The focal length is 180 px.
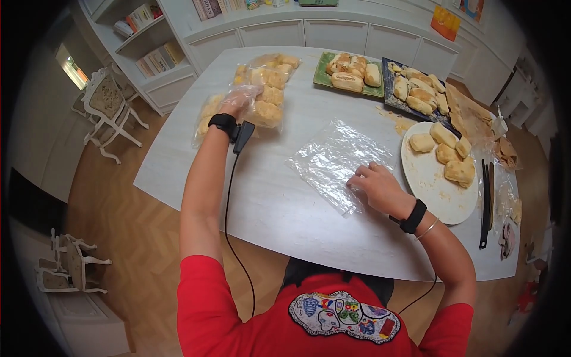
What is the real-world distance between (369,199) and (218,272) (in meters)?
0.288

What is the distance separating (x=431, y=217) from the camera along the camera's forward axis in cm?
23.4

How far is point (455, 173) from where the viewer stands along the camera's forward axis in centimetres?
32.9

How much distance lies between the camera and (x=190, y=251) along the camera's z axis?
0.221 m

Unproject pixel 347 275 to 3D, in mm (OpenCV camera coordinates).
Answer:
(174, 270, 443)

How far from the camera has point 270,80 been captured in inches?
15.84

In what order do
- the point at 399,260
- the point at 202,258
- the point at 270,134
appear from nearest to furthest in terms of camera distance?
1. the point at 202,258
2. the point at 399,260
3. the point at 270,134

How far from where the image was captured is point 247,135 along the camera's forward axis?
37.2 cm

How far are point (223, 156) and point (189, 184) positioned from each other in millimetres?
86

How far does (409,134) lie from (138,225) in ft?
7.103

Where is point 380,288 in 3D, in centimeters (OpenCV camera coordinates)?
(31.2, 35.7, 46.1)

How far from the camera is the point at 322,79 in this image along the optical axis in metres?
0.528

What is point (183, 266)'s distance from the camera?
7.86 inches

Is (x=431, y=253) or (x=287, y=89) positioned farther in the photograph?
(x=287, y=89)

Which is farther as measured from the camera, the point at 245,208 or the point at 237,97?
the point at 245,208

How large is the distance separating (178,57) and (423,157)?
1.972m

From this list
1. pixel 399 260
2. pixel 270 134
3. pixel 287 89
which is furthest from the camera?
pixel 287 89

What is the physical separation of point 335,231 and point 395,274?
181 millimetres

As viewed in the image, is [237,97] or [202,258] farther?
[237,97]

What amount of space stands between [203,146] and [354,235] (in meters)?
0.350

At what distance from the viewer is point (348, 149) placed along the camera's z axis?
43.5 centimetres

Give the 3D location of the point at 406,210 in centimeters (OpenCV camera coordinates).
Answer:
(20.5, 5.2, 25.7)

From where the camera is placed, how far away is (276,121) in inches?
16.09
